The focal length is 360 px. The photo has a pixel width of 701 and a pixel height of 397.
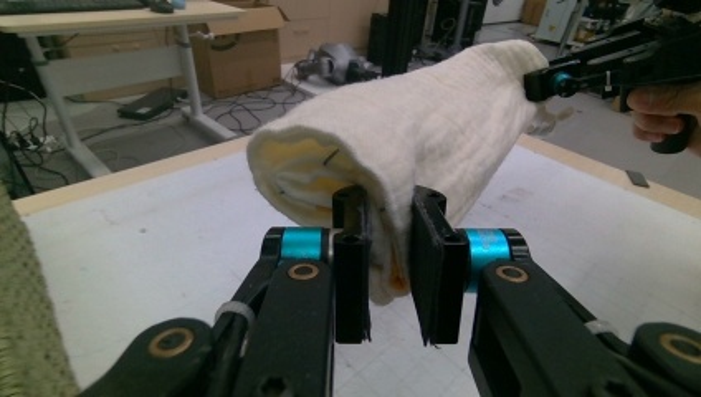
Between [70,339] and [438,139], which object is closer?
[438,139]

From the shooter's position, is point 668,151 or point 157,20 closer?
point 668,151

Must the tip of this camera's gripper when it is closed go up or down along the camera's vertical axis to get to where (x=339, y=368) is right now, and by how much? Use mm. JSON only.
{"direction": "down", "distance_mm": 112}

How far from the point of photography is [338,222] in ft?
0.321

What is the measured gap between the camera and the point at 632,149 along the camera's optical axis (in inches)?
84.07

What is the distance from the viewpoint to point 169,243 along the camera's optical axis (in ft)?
1.119

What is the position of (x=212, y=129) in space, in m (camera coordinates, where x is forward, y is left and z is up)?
(1.870, 0.722, 0.359)

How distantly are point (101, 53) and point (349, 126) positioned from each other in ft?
6.590

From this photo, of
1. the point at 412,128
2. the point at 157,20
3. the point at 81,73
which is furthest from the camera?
the point at 81,73

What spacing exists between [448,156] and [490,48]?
0.494ft

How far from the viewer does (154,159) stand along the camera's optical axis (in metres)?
1.699

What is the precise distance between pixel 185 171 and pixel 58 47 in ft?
5.201

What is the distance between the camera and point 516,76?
0.281 metres

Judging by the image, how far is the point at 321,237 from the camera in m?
0.084

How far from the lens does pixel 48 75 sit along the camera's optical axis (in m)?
1.431

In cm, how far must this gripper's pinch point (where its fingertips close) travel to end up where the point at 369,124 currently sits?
3.2

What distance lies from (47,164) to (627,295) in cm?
207.0

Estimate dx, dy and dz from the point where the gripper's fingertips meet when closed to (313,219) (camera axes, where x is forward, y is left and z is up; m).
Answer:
(0.019, 0.023, 0.000)

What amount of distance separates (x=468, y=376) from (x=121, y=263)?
0.302 meters

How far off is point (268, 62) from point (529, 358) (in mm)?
2680

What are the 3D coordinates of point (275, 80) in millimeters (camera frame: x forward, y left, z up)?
(2581, 544, 853)

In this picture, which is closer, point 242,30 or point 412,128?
point 412,128

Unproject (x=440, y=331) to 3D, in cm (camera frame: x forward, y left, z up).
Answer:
(8.0, -2.0, -3.0)

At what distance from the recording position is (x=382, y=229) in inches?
4.02

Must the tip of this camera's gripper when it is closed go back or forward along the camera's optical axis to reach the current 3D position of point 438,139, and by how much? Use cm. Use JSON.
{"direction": "forward", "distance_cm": 4.9}

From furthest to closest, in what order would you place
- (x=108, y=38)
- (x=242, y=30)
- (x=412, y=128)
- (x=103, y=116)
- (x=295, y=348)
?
(x=242, y=30)
(x=103, y=116)
(x=108, y=38)
(x=412, y=128)
(x=295, y=348)

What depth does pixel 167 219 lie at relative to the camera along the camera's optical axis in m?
0.370
